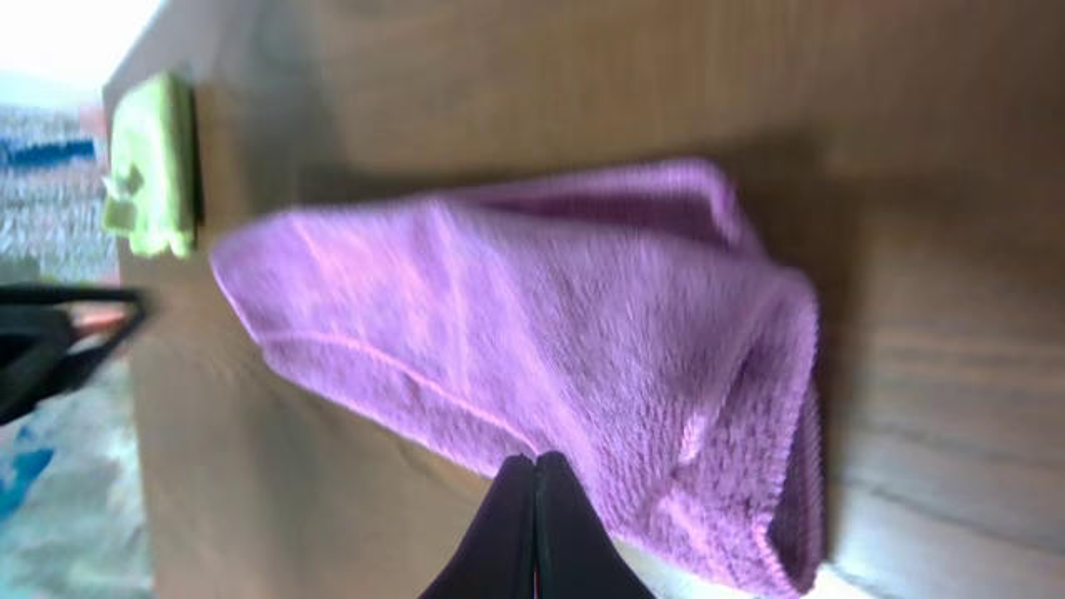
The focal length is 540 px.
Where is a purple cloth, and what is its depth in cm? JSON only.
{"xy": [568, 315], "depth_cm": 15.6}
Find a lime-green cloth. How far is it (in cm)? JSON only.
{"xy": [150, 217], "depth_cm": 49.6}
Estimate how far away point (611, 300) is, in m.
0.146
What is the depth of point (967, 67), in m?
0.106
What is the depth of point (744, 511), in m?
0.123
